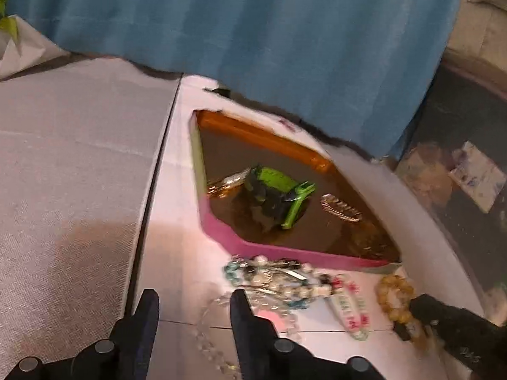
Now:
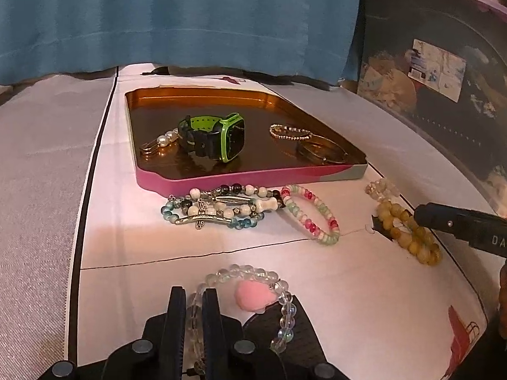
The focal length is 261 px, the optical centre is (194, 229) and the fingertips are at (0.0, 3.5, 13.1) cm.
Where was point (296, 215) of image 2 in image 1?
[344, 309]
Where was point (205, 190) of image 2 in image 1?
[270, 260]
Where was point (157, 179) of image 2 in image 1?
[226, 232]
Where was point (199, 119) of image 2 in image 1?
[270, 172]
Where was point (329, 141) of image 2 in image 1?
[372, 227]
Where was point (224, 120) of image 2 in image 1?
[301, 189]
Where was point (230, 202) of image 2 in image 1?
[289, 279]
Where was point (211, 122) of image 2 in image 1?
[283, 181]
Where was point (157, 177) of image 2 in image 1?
[228, 230]
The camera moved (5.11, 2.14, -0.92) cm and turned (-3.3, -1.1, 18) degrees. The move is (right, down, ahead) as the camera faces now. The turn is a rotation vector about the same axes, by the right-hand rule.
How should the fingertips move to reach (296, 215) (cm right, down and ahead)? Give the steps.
Same point in image 1: (344, 309)
Lens distortion: too large to triangulate
Estimated depth ~ 16.8 cm
Right of the camera ~ 6.9 cm
Down from the camera ~ -1.0 cm
Offset = (right, down, depth) - fingertips = (6.9, -1.0, 16.8) - (0.0, 3.5, 13.1) = (6.9, -4.5, 3.7) cm
Is that point where the fingertips would close? no
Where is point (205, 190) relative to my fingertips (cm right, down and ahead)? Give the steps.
Same point in image 1: (270, 260)
Lens distortion: small
With the camera's turn undone = (270, 260) rotated by (3.3, 1.1, -18) degrees = (279, 219)
Shift in x = 279 - 205 = 74 px
Pixels from centre = 279 - 194 = 85 px
Depth = (focal length * move right - pixels from centre * move ahead) / shift = (261 * 5.11 - 85 * (-0.92)) / 74 = (1333.71 - (-78.2)) / 74 = 1411.91 / 74 = 19.1 cm
Right of the camera = (x - centre x) * depth / focal length = (205 - 194) * 19.1 / 261 = 0.8 cm
Down from the camera = (y - centre y) * depth / focal length = (190 - 229) * 19.1 / 261 = -2.9 cm
Offset = (right, down, depth) - fingertips = (0.8, -2.9, 19.1) - (0.0, 3.5, 13.1) = (0.8, -6.4, 6.0) cm
Is that point where the fingertips would close? no
